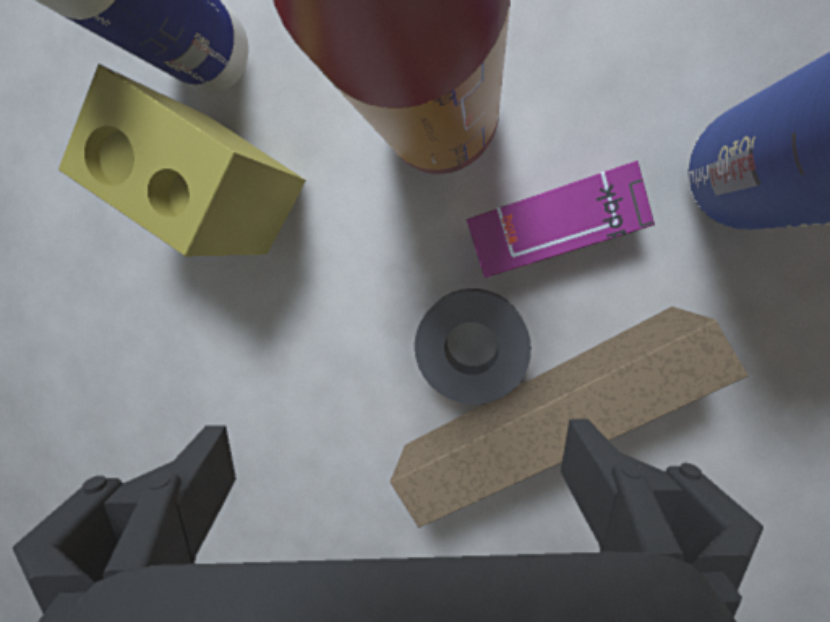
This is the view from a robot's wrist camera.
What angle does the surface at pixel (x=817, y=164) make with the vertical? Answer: approx. 0°
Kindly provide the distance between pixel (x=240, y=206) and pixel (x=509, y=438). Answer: approx. 18.7 centimetres
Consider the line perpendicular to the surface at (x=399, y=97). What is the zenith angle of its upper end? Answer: approx. 90°
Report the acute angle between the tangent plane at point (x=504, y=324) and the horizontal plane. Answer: approx. 0°
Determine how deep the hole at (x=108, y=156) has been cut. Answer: approx. 0.8 centimetres
